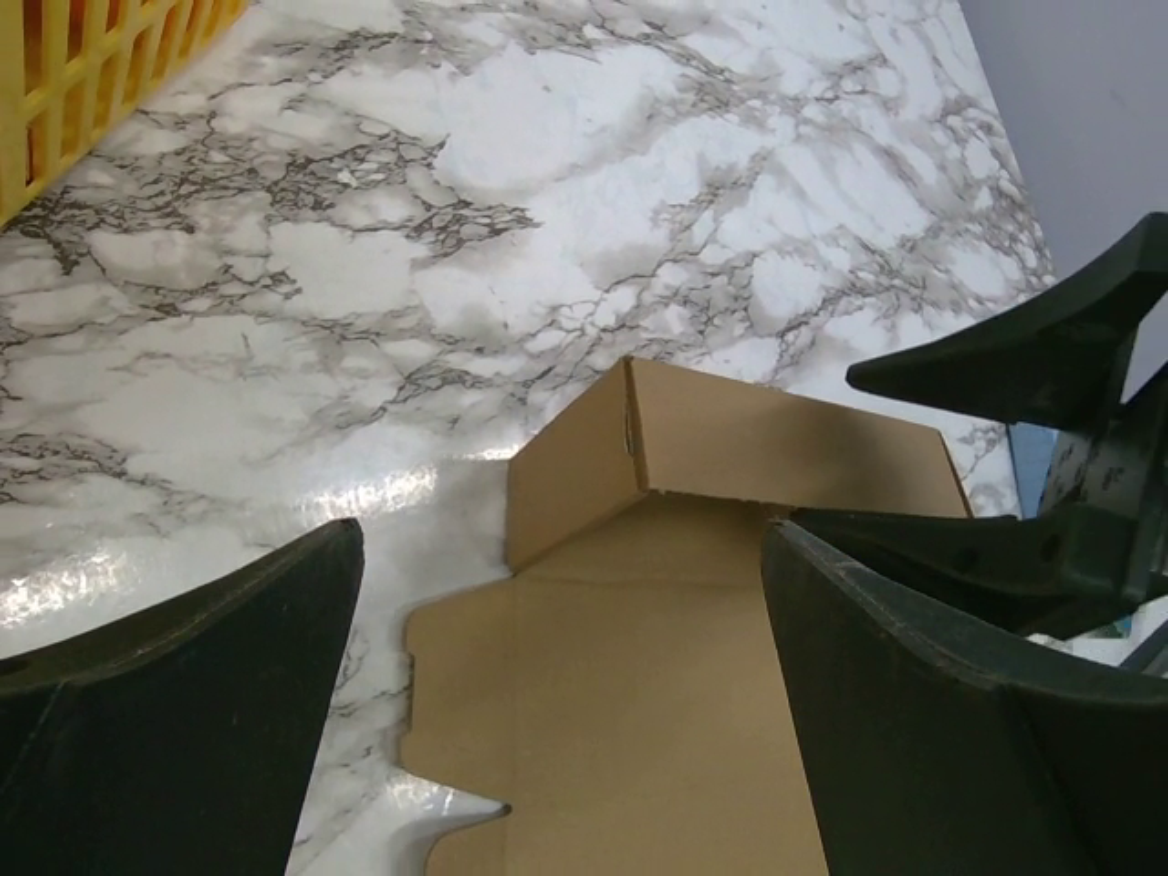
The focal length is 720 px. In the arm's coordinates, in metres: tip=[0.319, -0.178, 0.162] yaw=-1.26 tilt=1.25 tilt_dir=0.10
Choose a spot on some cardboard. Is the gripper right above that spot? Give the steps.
Cardboard: at (597, 692)
Going straight down, the gripper lands at: (369, 599)
Error right in the image ≈ 0.103 m
Error up in the image ≈ -0.034 m
Image right, in the arm's axes = (cos(yaw), sin(yaw)) = (cos(-1.26), sin(-1.26)) = (0.306, -0.952)
Image up, in the arm's axes = (-sin(yaw), cos(yaw)) = (0.952, 0.306)
Move = error right × image right + error up × image up = 0.103 × (0.306, -0.952) + (-0.034) × (0.952, 0.306) = (-0.001, -0.108) m
Goal = tip + move = (0.319, -0.178) + (-0.001, -0.108) = (0.318, -0.286) m
Distance to move = √((-0.001)² + (-0.108)²) = 0.108 m
Lined up (within 0.02 m)? 0.108 ≥ 0.02, so no
